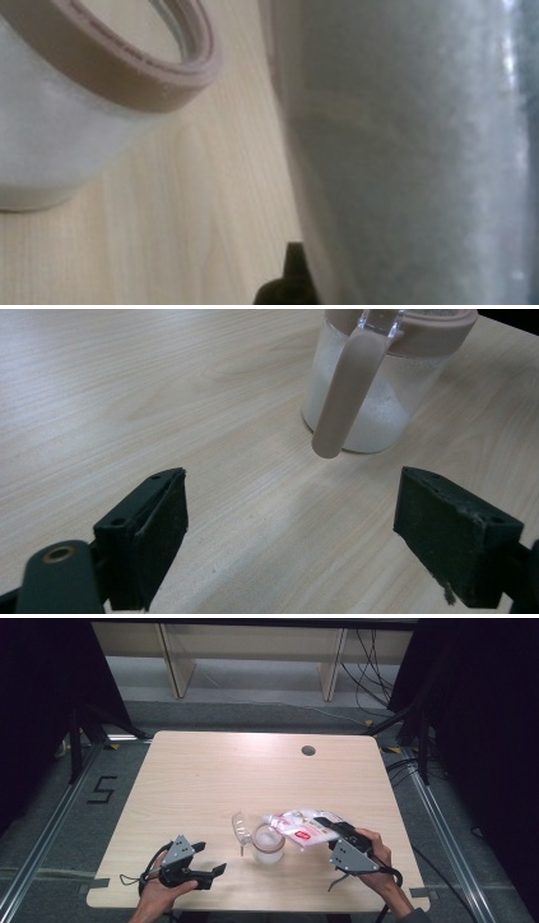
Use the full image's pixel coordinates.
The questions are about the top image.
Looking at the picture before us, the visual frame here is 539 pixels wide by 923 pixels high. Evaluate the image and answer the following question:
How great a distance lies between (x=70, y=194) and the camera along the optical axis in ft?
0.676

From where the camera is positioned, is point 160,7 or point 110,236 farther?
point 110,236

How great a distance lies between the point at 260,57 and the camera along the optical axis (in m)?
0.441

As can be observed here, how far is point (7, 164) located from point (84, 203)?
5.4 centimetres

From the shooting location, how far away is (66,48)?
0.443ft

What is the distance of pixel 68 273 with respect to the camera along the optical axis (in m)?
0.195

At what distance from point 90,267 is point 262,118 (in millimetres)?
207

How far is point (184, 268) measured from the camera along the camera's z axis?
24.1cm

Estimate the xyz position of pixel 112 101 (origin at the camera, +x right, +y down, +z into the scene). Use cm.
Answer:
(-4.6, -1.5, 14.9)

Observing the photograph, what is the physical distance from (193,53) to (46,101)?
51mm

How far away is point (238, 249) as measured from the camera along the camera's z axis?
28.1 centimetres

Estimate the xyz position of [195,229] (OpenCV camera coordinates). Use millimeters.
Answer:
(-39, 42, 261)

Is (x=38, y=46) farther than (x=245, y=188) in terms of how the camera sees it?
No

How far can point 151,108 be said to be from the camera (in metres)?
0.156

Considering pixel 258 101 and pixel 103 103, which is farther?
pixel 258 101

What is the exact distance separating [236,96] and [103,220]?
0.174m

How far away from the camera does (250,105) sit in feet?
1.243
